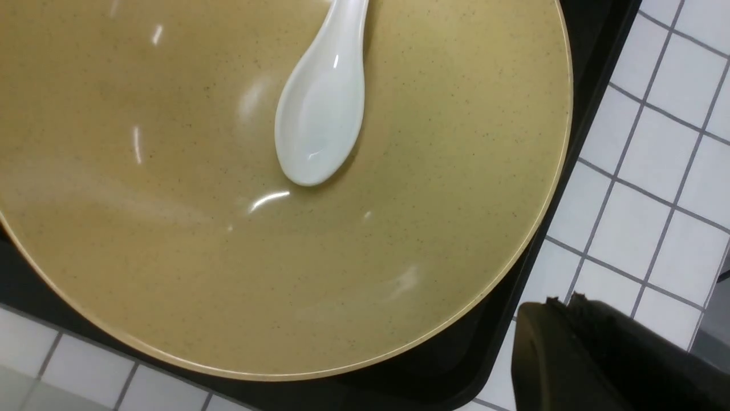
Would you say the spot at pixel <355, 295> lies more than 10 inches from where the camera is? Reply YES or NO.
NO

Would you say the spot at pixel <376, 272> lies more than 5 inches from where the camera is? Reply YES or NO.
YES

Would you say the spot at pixel <665, 185> lies more than 7 inches from where the camera is? Reply YES or NO.
YES

Would you say the spot at pixel <640, 85> lies more than 6 inches from where the camera is? Reply YES or NO.
YES

Would you say the spot at pixel <328, 112> lies more than 20 inches from where the camera is? Reply YES or NO.
NO

Would you say the spot at pixel <102, 56> lies more than 16 inches from where the camera is? Reply YES or NO.
NO

Looking at this photo, what's the depth of the spot at pixel <353, 180>?
approximately 10.0 inches

